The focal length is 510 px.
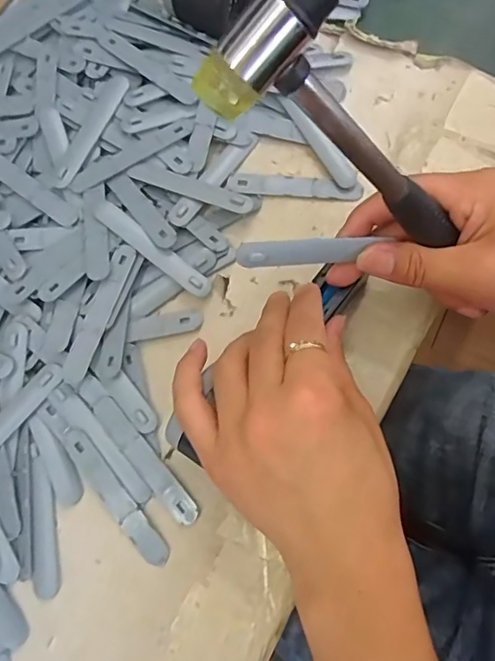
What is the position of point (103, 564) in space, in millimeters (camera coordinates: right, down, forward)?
(-86, 141, 320)

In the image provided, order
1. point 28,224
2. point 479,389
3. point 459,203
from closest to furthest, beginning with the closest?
point 459,203 → point 28,224 → point 479,389

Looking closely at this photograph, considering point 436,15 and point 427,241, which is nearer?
point 427,241

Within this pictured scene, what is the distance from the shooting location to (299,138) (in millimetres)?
371

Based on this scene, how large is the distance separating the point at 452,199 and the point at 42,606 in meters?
0.330

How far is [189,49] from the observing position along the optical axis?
15.06 inches

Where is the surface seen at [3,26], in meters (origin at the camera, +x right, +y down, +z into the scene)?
(-0.190, -0.239, 0.413)

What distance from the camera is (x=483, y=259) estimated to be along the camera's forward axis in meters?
0.261

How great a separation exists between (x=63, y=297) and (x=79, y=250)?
3.3 centimetres

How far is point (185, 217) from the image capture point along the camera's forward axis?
358 millimetres

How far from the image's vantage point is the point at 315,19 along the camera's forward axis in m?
0.178

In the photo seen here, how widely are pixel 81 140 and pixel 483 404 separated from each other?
417 millimetres

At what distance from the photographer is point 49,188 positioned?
1.211ft

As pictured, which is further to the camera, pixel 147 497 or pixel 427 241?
pixel 147 497

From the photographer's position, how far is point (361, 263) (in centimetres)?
28.3

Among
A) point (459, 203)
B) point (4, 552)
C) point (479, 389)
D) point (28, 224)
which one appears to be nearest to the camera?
point (459, 203)

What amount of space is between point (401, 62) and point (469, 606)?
1.442ft

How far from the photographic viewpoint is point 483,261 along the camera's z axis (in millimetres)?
261

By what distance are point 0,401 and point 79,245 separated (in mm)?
112

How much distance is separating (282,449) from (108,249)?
0.641 feet

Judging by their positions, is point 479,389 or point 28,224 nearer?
point 28,224

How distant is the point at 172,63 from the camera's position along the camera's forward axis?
379 mm

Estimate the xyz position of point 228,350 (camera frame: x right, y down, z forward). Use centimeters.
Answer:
(-1.0, 1.1, 28.8)
